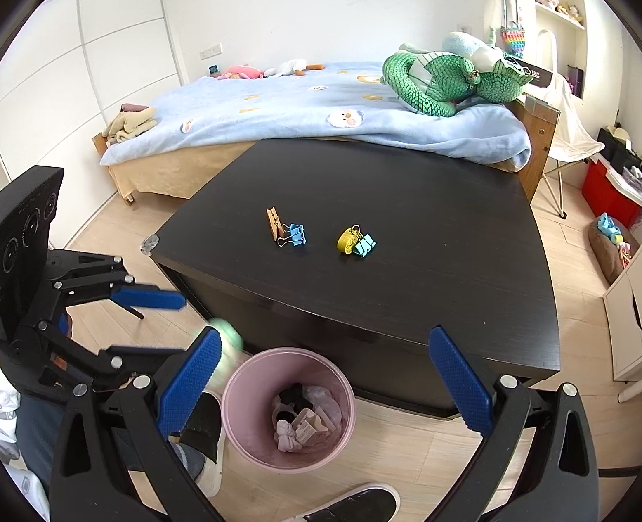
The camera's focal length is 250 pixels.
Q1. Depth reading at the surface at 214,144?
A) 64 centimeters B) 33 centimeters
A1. A

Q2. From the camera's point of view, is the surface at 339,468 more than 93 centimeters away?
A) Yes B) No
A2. B

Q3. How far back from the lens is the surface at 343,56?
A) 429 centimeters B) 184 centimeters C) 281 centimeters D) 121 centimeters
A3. D

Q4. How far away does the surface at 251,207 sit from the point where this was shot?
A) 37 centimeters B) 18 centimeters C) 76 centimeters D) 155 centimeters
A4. A

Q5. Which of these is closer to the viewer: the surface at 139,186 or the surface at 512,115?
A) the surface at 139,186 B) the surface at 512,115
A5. B

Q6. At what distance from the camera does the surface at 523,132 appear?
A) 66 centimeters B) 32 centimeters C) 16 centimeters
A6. B

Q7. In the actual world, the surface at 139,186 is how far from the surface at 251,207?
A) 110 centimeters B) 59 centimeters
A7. A

